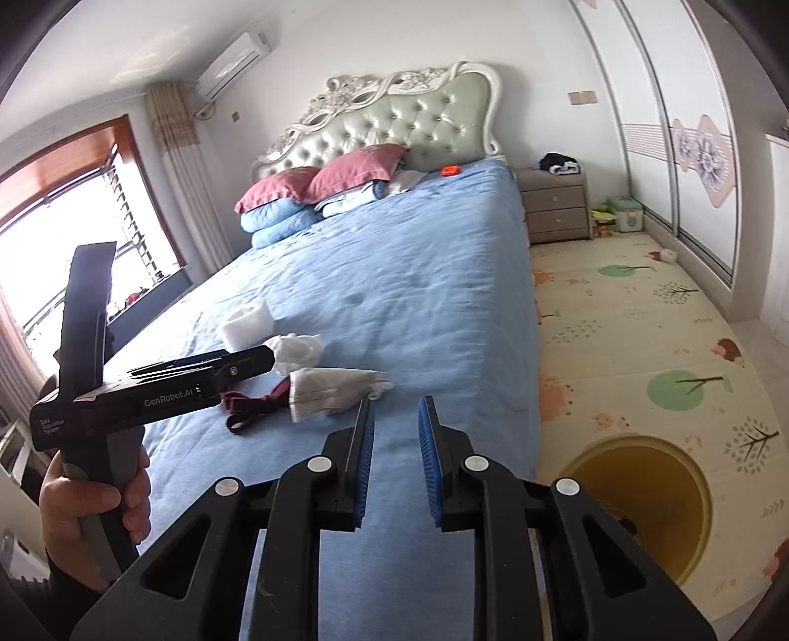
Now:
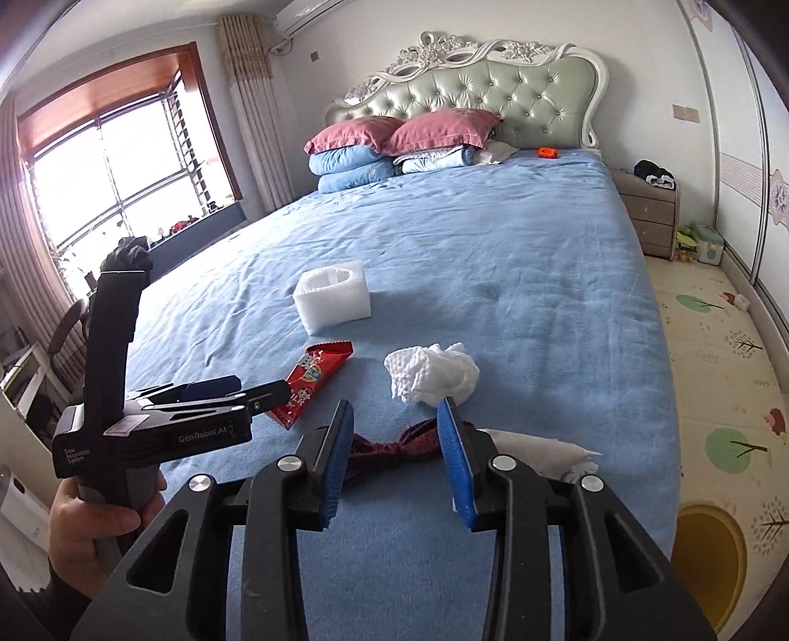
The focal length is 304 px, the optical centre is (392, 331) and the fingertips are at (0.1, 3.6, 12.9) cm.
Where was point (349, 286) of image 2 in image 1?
[253, 314]
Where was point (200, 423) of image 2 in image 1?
[166, 385]
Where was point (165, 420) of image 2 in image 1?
[132, 384]
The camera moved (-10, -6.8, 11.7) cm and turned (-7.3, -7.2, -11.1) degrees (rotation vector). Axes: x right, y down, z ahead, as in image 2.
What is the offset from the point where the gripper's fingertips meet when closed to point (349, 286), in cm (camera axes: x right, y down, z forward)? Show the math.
Match in image 1: (253, 314)
Lens distortion: too large to triangulate
Depth ≈ 33.6 cm
Right of the camera = (x - centre x) · depth / focal length = (349 - 392) · 33.6 / 304 = -4.8 cm
Down from the camera = (y - centre y) · depth / focal length = (286 - 331) · 33.6 / 304 = -5.0 cm
From the fingertips = (right, down, depth) - fingertips = (-4.8, -5.0, 33.6) - (0.1, 3.6, 12.9) = (-4.9, -8.6, 20.7) cm
Between the fingers? no
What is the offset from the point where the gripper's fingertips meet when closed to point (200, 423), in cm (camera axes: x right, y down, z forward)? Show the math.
Match in image 1: (166, 385)
Lens distortion: too large to triangulate
Depth ≈ 12.6 cm
Right of the camera ≈ -9.7 cm
Down from the camera ≈ 4.6 cm
From the fingertips = (right, down, depth) - fingertips = (-9.7, 4.6, 12.6) - (0.1, 3.6, 12.9) = (-9.8, 1.0, -0.3) cm
Between the fingers? no
